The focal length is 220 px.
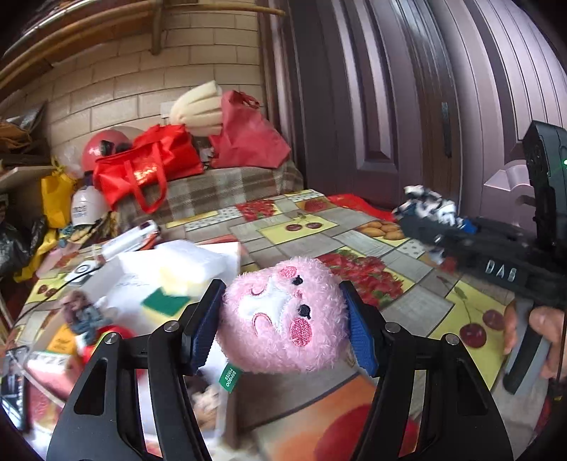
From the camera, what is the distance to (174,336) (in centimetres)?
6.7

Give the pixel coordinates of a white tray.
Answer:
(227,252)

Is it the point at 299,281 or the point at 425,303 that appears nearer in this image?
the point at 299,281

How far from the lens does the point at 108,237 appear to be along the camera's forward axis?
64.8 centimetres

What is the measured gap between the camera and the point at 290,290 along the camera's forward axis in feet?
0.305

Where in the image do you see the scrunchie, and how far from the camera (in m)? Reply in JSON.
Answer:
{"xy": [427, 206], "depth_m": 0.157}

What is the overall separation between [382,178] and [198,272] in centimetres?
76.9

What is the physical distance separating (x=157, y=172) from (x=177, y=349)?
700mm

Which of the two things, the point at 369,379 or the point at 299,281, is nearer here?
the point at 299,281

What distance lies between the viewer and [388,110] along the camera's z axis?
63.8 centimetres

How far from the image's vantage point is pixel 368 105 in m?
0.707

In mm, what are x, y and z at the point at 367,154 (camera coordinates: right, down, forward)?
(352, -314, 799)

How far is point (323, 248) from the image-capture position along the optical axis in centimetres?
39.2

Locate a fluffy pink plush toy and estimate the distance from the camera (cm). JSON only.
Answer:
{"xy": [284, 316], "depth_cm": 8.7}

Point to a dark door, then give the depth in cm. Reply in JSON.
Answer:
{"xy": [390, 106], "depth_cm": 62.6}

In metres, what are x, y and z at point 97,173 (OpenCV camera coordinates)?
(-0.644, -0.207, 0.545)

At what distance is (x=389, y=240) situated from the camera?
15.03 inches

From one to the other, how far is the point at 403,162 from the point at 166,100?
3.600 ft

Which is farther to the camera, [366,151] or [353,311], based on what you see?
[366,151]

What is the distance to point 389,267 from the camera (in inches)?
12.09

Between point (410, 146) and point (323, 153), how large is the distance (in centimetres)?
39.8
